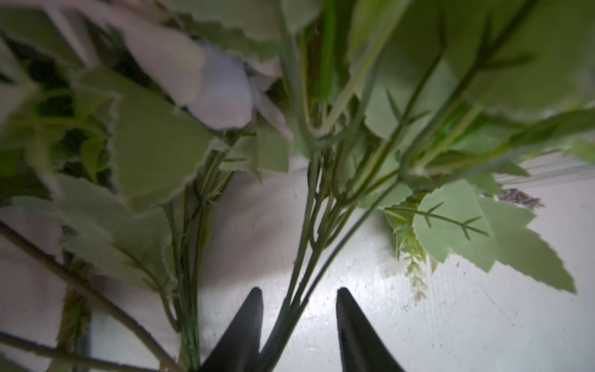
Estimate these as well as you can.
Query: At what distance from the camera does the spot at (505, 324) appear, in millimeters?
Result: It's roughly 175 mm from the lens.
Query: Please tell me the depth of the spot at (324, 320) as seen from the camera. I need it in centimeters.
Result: It's 14.8 cm away.
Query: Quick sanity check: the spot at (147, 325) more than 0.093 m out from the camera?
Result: yes
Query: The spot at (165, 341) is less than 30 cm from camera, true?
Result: yes
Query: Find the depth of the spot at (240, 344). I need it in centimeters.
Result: Its depth is about 7.1 cm.
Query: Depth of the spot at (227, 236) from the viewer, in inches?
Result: Somewhere near 5.4 in.
